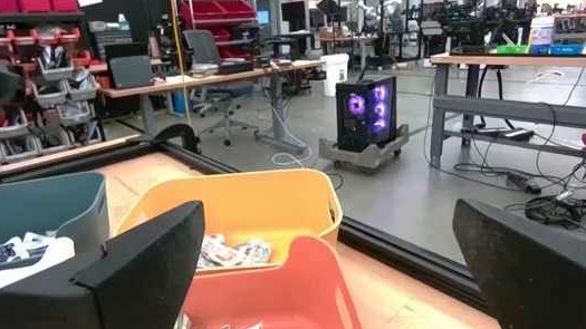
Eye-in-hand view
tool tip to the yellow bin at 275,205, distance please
around 0.340 m
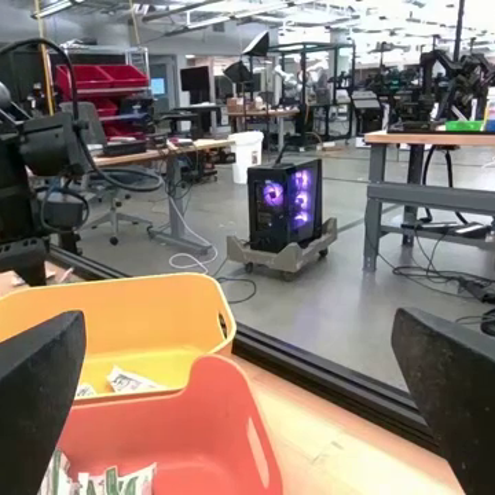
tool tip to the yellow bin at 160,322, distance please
around 0.343 m
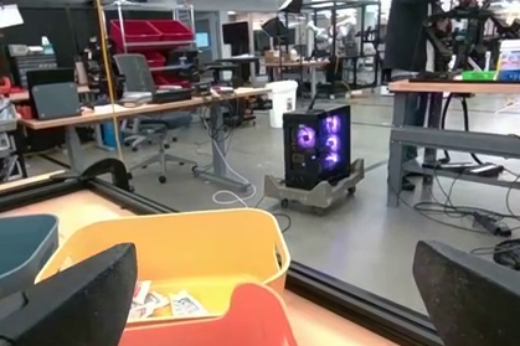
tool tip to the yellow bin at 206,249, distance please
around 0.341 m
